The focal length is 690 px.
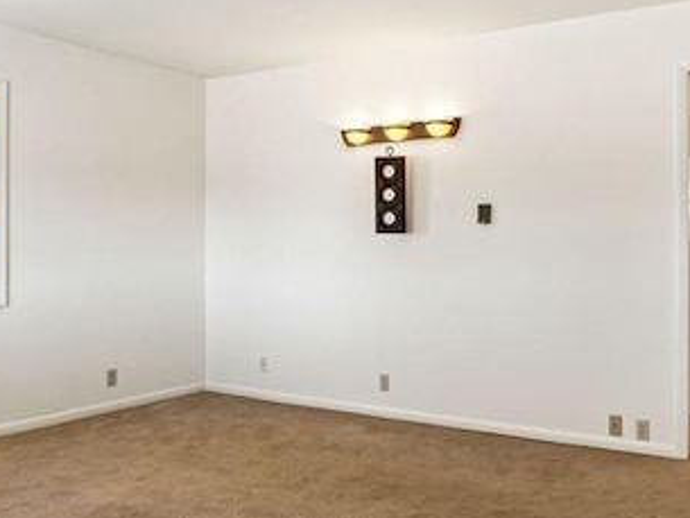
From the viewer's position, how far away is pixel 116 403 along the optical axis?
534 centimetres

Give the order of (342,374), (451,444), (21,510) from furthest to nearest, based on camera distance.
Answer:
(342,374), (451,444), (21,510)

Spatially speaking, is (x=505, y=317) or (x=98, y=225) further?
(x=98, y=225)

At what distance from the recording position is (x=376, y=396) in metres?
4.92

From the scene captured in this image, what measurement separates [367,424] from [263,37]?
8.81 ft

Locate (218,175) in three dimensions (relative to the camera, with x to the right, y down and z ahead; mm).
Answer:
(-1017, -706, 5909)

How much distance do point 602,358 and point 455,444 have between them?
3.36 ft

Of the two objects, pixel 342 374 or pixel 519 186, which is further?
pixel 342 374

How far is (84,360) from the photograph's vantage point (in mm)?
5168

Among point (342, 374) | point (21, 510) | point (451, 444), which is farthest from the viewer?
point (342, 374)

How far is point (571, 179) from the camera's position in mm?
4002

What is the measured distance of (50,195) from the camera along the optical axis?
16.3ft

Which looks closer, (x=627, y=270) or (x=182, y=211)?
(x=627, y=270)

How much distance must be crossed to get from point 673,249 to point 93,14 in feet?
12.1

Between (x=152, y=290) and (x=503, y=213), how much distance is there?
2852 mm

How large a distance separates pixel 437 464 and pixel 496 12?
8.58 ft

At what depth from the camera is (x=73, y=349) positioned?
5.10m

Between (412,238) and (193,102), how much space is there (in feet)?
7.79

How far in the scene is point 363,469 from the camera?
3731mm

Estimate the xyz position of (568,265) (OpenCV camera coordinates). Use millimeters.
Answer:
(1371, 40, 4021)

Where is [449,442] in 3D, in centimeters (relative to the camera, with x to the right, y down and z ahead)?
(65, 112, 418)

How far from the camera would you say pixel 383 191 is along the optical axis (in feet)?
15.5

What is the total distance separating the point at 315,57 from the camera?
513 centimetres
